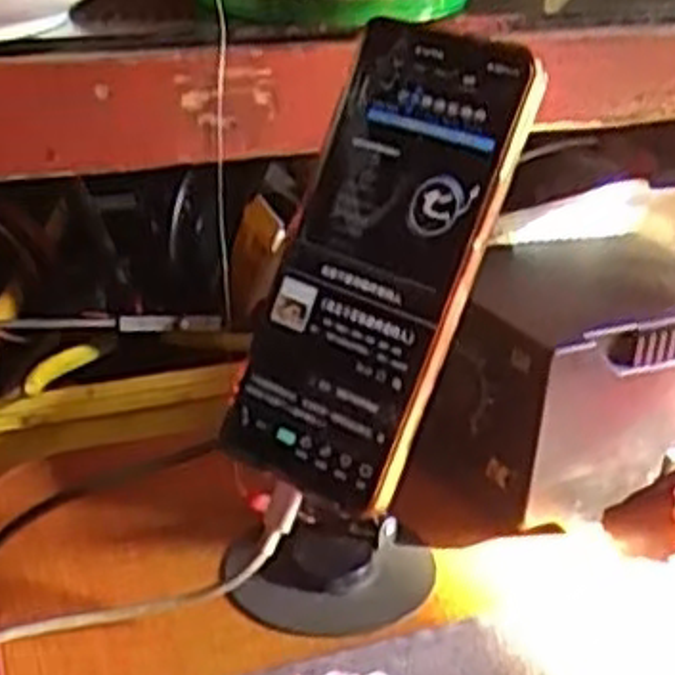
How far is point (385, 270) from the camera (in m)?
0.390
